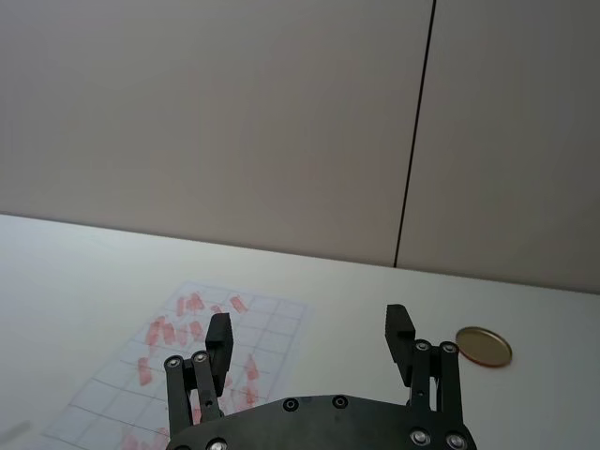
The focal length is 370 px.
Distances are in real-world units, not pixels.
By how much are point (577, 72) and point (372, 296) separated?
38.0cm

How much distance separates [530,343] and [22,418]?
1.927ft

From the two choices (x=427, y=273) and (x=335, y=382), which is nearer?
(x=335, y=382)

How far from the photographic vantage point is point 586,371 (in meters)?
0.432

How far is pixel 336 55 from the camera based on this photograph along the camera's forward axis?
491mm

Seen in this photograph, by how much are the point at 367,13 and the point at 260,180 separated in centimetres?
28.2

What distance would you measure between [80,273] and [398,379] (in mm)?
499

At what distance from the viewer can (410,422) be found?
107 mm

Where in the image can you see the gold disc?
(483, 346)

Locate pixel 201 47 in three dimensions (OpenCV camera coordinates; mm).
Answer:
(-140, -255, 525)

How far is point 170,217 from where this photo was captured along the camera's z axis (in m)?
0.677

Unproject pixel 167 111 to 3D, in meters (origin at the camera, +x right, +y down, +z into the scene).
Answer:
(-0.208, -0.181, 0.583)

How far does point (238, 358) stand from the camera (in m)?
0.441

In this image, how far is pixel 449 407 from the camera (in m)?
0.129

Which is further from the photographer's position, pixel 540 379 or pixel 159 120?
pixel 159 120

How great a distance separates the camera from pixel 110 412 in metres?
0.379

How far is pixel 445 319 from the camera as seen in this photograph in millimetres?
504

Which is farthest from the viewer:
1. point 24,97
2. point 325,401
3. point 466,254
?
point 24,97
